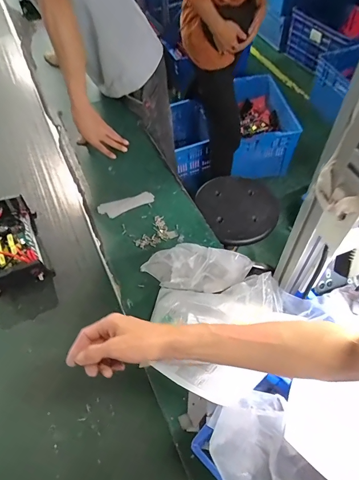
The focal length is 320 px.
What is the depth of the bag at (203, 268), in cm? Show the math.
Edges: (144, 263), (247, 276)
Actual span ~ 23.1 cm
Span in the image = sqrt((247 - 144)**2 + (276 - 263)**2) = 104 px
Distance = focal length * actual span / span in the image = 320 * 23.1 / 104 = 71.1 cm
